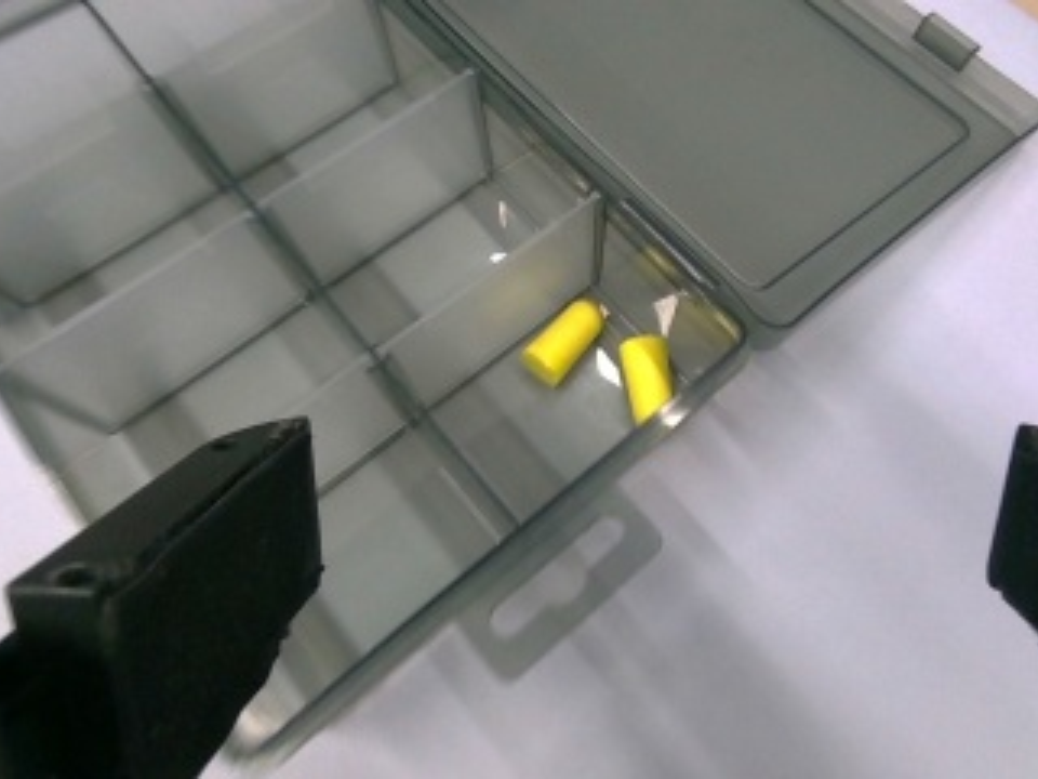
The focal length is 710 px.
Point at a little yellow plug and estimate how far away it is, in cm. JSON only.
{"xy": [556, 348], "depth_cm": 18.2}
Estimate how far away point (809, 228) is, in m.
0.20
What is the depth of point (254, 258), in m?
0.17
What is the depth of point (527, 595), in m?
0.17
